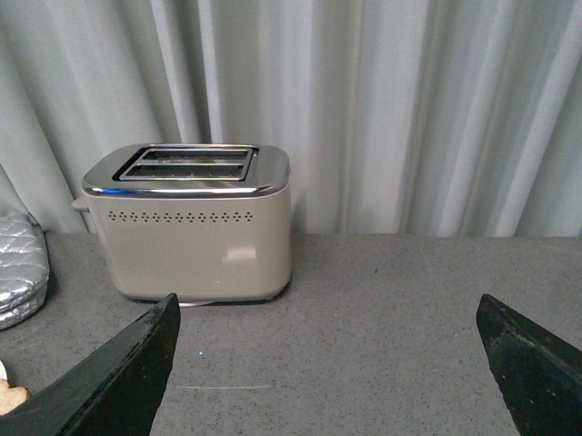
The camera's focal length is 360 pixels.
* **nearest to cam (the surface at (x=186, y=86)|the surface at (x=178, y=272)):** the surface at (x=178, y=272)
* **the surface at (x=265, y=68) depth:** 555 millimeters
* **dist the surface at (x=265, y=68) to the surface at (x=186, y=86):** 124 millimeters
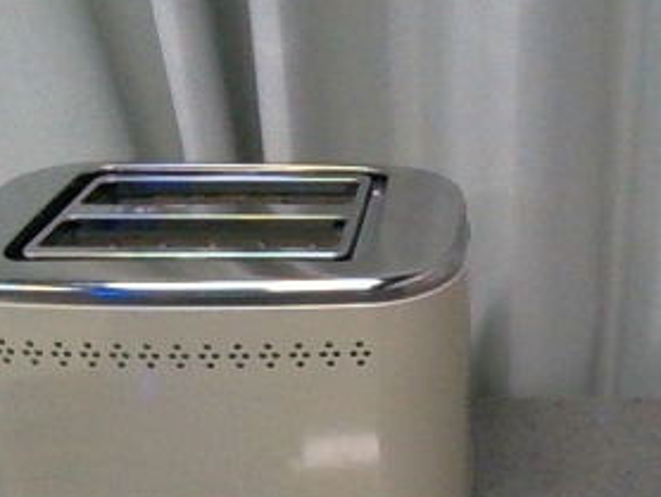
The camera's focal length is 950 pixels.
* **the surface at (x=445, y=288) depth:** 428 millimeters
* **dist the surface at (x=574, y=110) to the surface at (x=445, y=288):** 211 millimeters
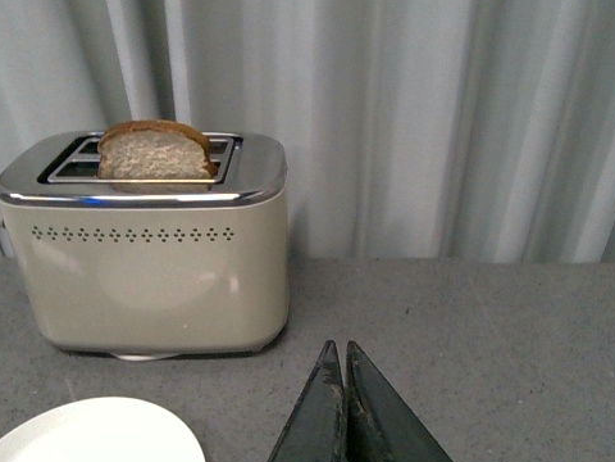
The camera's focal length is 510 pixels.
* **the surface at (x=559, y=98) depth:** 576 millimeters
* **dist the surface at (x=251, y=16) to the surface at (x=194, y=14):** 62 millimeters
